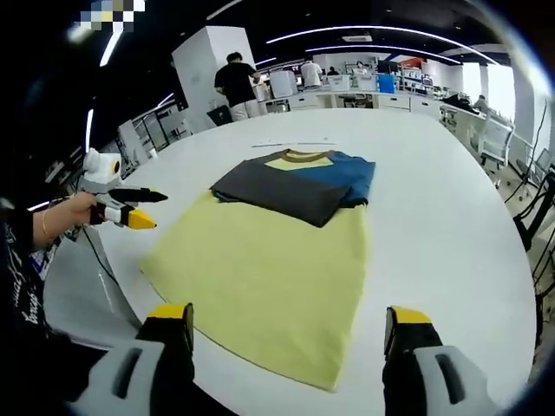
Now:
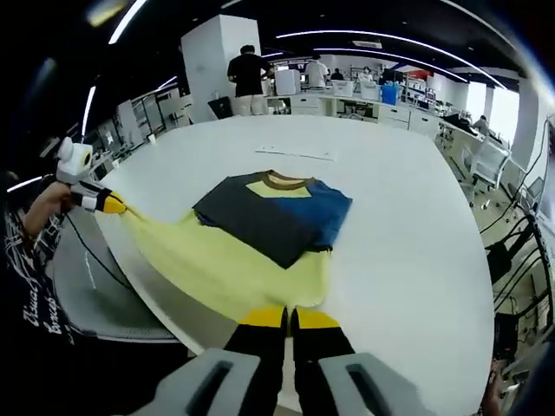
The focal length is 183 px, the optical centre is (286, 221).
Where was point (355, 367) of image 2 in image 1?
on the gripper
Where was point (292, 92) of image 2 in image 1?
[289, 93]
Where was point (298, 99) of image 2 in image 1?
[296, 99]
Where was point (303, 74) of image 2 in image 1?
[298, 76]
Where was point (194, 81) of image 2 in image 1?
[190, 93]
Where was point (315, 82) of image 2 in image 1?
[310, 81]
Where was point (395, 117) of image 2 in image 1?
[395, 105]
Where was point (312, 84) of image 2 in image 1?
[308, 83]
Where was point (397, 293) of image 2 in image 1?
[430, 280]
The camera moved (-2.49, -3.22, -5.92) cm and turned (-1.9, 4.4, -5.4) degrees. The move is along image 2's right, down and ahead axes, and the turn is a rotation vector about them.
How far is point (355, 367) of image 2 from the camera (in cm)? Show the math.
Same point in image 1: it moves with the camera, so can't triangulate
Depth ≈ 5.0 cm
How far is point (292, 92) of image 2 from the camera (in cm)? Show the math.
Same point in image 1: (289, 93)
Lens distortion: too large to triangulate
Depth ≈ 199.4 cm
